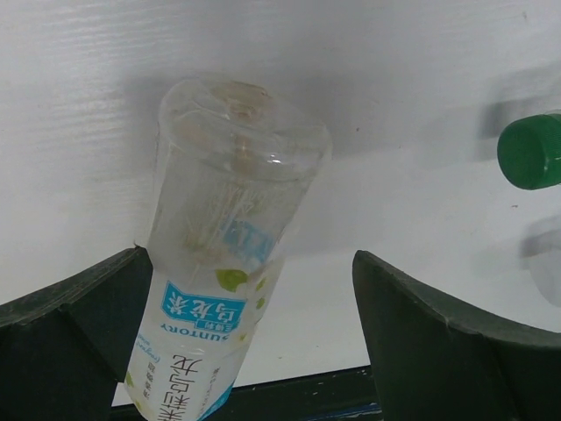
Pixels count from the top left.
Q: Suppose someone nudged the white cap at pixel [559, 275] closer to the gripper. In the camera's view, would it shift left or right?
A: left
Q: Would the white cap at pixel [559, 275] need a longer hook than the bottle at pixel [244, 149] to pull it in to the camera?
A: yes
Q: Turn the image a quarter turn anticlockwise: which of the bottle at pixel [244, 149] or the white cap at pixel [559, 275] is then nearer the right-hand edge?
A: the white cap
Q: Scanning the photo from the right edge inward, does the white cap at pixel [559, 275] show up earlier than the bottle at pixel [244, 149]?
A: yes
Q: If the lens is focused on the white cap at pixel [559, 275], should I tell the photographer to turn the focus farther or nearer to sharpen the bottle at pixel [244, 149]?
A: nearer
